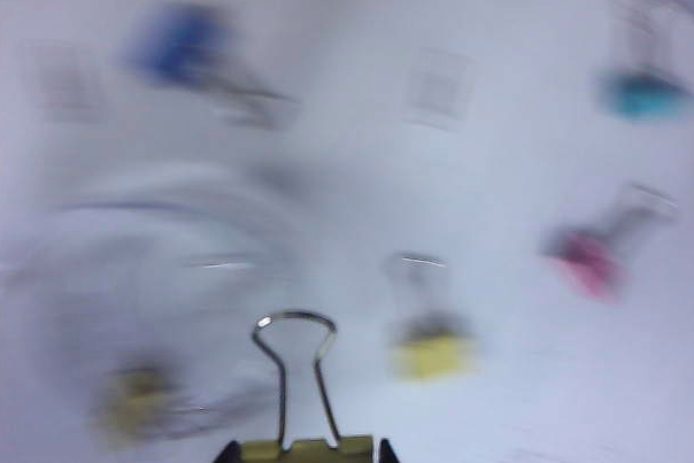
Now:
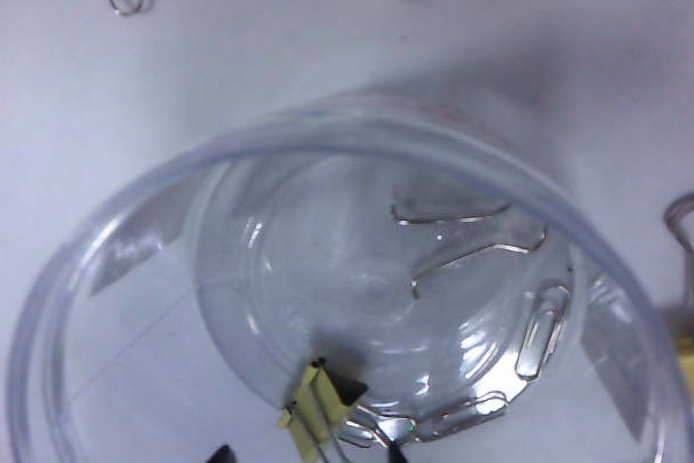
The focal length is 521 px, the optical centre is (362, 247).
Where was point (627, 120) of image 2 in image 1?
[360, 201]
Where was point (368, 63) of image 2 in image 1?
[207, 161]
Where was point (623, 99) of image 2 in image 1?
[357, 189]
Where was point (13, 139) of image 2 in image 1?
out of view
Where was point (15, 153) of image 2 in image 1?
out of view
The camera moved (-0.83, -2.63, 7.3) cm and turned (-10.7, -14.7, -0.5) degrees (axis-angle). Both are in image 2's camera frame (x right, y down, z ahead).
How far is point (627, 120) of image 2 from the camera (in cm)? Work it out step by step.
Same point in image 1: (360, 201)
Lens distortion: small
Without the rotation = (360, 201) rotated by (10.7, 14.7, 0.5) degrees = (500, 97)
Shift in x = 500 − 627 = -127 px
Pixels from centre = 500 − 362 = 138 px
Depth = (focal length × move right − pixels from centre × move ahead) / shift = (521 × (-0.83) − 138 × 7.3) / (-127) = (-432.43 − 1007.4) / (-127) = -1439.83 / (-127) = 11.3 cm
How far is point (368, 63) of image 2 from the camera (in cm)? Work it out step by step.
Same point in image 1: (207, 161)
Lens distortion: small
Without the rotation = (207, 161) rotated by (10.7, 14.7, 0.5) degrees = (343, 61)
Shift in x = 343 − 368 = -25 px
Pixels from centre = 343 − 362 = -19 px
Depth = (focal length × move right − pixels from centre × move ahead) / shift = (521 × (-0.83) − (-19) × 7.3) / (-25) = (-432.43 − (-138.7)) / (-25) = -293.73 / (-25) = 11.7 cm
